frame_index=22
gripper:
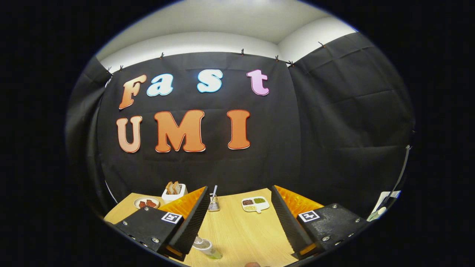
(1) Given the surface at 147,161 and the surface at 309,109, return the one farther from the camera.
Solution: the surface at 309,109
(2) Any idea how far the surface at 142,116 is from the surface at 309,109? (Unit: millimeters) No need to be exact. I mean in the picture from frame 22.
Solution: 1307 millimeters
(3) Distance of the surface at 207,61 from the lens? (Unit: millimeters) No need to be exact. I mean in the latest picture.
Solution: 790 millimeters
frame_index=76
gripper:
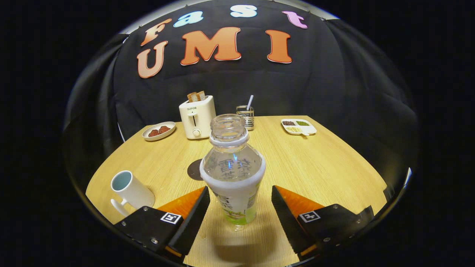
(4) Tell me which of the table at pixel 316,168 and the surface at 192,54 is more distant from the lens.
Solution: the surface at 192,54
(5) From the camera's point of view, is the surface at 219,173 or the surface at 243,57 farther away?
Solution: the surface at 243,57
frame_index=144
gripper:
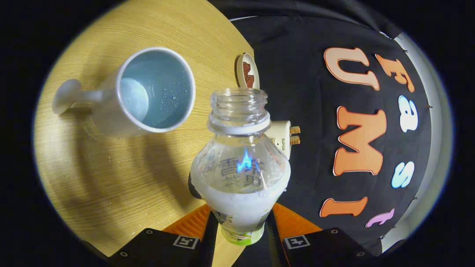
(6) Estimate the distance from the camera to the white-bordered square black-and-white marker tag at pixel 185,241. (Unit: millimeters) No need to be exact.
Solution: 59 millimeters
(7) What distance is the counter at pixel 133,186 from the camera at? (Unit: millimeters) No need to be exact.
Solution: 142 millimeters
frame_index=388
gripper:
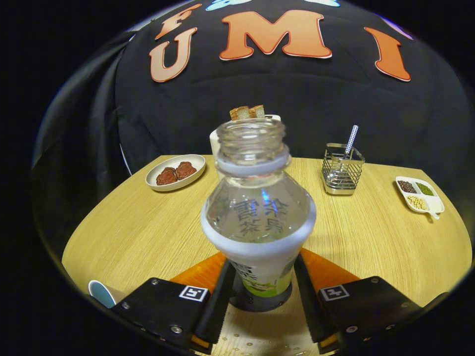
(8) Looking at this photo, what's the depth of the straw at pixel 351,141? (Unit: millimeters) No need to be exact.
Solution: 289 millimeters
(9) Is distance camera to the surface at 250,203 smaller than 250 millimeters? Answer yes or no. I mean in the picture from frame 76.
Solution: yes
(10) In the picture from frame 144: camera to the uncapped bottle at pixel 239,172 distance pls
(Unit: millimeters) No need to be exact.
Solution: 73 millimeters
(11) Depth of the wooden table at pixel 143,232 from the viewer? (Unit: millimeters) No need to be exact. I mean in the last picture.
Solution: 268 millimeters
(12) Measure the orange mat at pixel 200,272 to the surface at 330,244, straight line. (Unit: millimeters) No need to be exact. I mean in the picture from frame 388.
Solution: 195 millimeters
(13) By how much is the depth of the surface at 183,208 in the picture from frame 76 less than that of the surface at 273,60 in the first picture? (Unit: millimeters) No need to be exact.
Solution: 873 millimeters
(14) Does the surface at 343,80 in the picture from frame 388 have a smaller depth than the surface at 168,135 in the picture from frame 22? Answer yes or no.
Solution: yes
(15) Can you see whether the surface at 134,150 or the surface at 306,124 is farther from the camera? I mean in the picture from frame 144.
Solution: the surface at 306,124
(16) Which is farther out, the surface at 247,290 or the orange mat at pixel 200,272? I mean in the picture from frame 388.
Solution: the surface at 247,290
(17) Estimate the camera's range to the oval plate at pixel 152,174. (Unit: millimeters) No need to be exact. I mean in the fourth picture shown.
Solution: 463 millimeters
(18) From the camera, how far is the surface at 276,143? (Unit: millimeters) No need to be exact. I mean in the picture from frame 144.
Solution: 364 millimeters
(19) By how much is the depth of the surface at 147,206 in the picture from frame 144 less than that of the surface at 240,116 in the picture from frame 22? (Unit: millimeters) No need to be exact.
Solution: 665 millimeters
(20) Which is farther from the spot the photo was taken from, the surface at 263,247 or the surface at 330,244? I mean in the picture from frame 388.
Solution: the surface at 330,244
